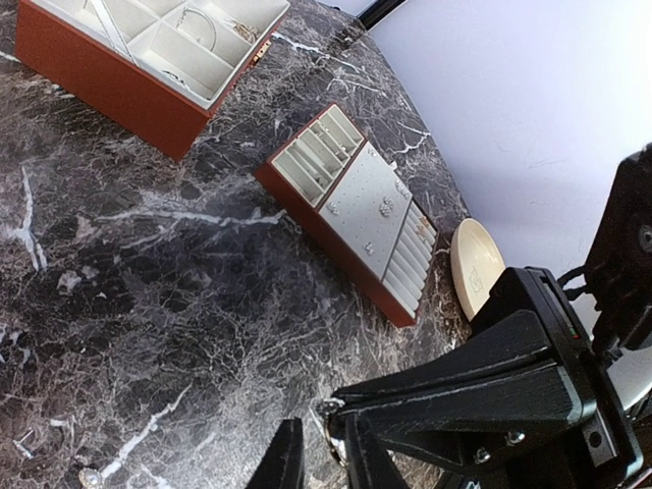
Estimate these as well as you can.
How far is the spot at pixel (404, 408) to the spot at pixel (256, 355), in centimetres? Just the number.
16.0
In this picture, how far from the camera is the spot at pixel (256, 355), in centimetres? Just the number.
23.8
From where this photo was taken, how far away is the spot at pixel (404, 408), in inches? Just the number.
3.8
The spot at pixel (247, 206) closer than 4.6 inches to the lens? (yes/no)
no
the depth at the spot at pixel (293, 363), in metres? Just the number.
0.256
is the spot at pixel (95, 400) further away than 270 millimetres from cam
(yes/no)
no
